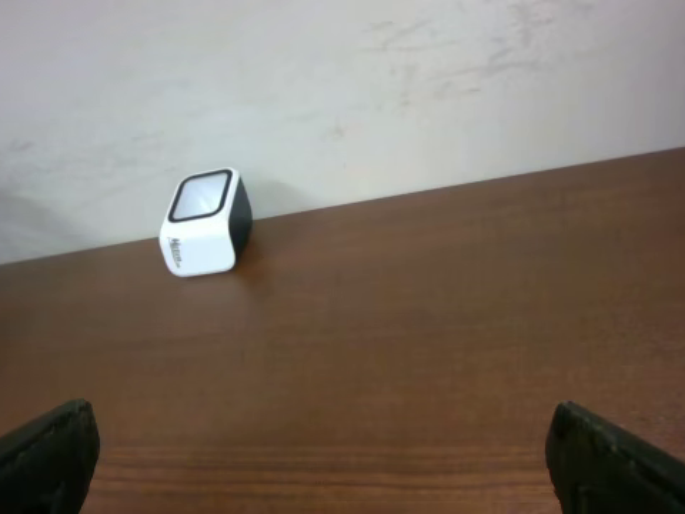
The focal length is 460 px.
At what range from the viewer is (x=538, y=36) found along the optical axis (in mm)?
523

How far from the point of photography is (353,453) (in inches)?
11.58

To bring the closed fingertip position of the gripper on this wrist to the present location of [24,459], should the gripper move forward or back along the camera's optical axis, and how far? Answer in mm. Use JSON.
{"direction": "back", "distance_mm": 25}

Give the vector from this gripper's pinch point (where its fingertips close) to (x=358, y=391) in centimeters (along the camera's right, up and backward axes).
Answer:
(1.6, -6.3, -24.3)

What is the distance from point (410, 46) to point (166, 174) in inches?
14.55

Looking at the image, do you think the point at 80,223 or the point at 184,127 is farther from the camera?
the point at 80,223

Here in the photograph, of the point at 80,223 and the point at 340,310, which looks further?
the point at 80,223

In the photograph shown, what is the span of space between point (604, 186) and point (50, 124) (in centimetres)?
71.4

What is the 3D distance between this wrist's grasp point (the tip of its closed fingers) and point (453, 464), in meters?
0.210

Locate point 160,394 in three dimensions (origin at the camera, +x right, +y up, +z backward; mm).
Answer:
(-152, -115, -380)

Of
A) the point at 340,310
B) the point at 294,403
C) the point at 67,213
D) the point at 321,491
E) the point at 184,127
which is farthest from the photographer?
the point at 67,213

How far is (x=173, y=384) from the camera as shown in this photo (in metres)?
0.387

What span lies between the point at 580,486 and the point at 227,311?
414 millimetres

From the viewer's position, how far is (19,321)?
0.548 metres

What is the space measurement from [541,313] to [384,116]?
32.4 centimetres

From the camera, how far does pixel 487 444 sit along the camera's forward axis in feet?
0.921

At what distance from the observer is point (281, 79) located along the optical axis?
0.570 m

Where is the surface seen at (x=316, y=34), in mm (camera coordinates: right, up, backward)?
(-32, 261, -542)

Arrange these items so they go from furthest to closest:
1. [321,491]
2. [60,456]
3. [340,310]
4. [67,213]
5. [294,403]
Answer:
[67,213], [340,310], [294,403], [321,491], [60,456]

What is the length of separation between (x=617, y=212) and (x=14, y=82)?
753 mm

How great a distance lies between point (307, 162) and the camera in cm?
62.0

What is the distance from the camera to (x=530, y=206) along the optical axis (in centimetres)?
52.2

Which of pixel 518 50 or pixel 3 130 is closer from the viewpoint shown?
pixel 518 50

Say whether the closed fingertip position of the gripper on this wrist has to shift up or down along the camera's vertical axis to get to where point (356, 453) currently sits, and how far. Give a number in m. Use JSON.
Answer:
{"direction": "down", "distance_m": 0.090}

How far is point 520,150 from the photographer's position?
58.8 cm

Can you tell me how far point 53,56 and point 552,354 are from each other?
0.665m

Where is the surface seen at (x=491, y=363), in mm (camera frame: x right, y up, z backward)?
(106, -76, -335)
